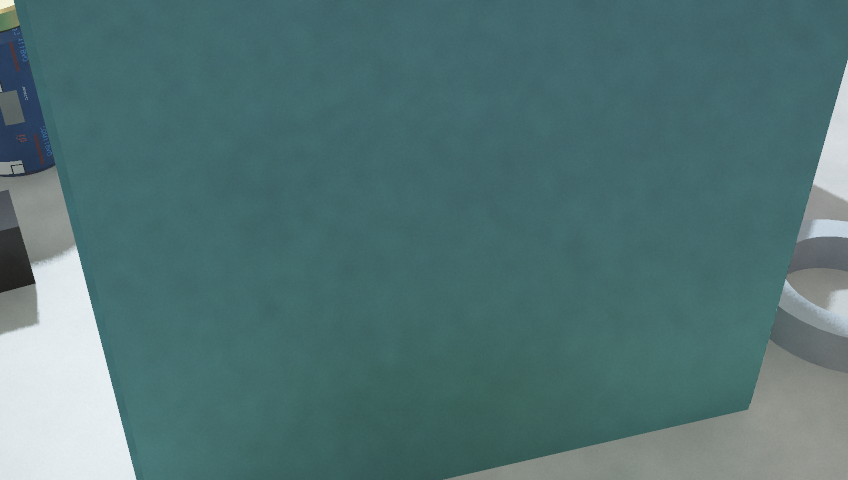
(1) How far does the camera sit from the spot at pixel (446, 381)? Answer in a sentence.
Solution: The spot at pixel (446, 381) has a depth from the camera of 43.5 centimeters.
(2) How much is the distance from the spot at pixel (21, 228) to the spot at pixel (482, 189)? Answer in a sentence.
Solution: In the real scene, the spot at pixel (21, 228) and the spot at pixel (482, 189) are separated by 38.1 centimeters, point to point.
(3) is the spot at pixel (176, 193) further away than 43 centimeters from cam
Solution: No
(4) Find which of the spot at pixel (21, 228) and the spot at pixel (671, 120) lies farther from the camera. Answer in a sentence.
Solution: Out of the spot at pixel (21, 228) and the spot at pixel (671, 120), the one further from the camera is the spot at pixel (21, 228).
(5) please estimate depth for the spot at pixel (560, 407)
Answer in a sentence.
Solution: The spot at pixel (560, 407) has a depth from the camera of 46.7 centimeters.
